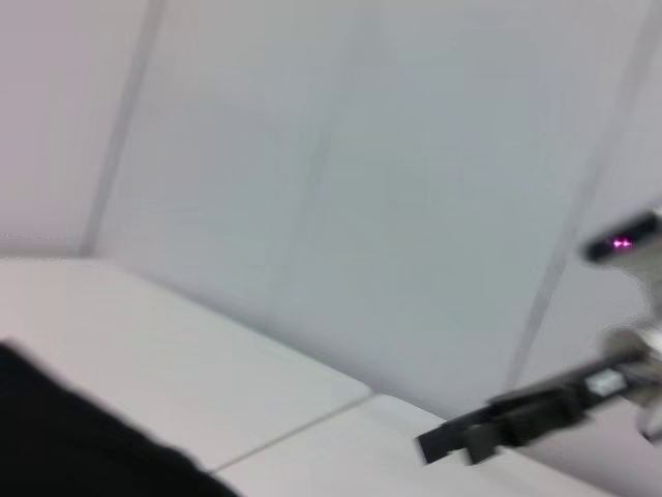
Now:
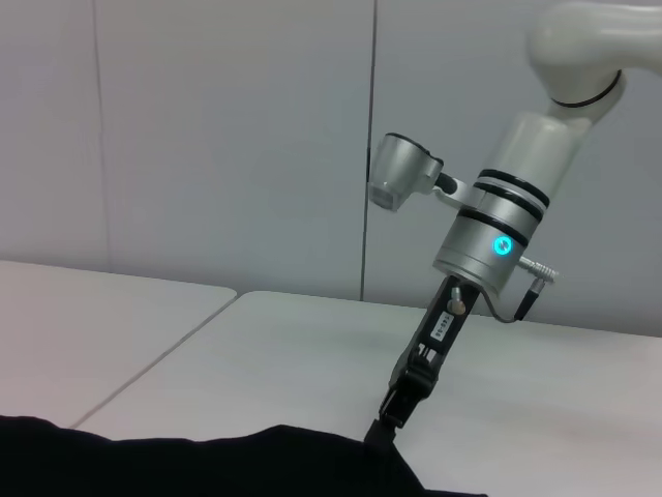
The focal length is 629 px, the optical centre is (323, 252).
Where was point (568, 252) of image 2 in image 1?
out of view
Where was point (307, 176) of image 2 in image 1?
[463, 299]
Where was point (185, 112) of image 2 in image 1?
[365, 211]
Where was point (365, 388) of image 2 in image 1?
out of view
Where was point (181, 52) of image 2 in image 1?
[378, 160]
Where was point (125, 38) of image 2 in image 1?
[332, 137]
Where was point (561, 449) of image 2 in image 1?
out of view
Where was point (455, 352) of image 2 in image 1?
out of view
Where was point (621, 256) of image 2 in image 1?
out of view
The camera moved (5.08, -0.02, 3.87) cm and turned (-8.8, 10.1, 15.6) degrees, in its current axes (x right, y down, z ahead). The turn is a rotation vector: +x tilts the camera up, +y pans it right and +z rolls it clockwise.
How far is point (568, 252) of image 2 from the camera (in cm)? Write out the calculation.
Match in image 1: out of view, so can't triangulate
Estimated depth ≈ 79.2 cm
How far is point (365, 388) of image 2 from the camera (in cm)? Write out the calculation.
Match in image 1: out of view, so can't triangulate
Estimated depth ≈ 60.4 cm
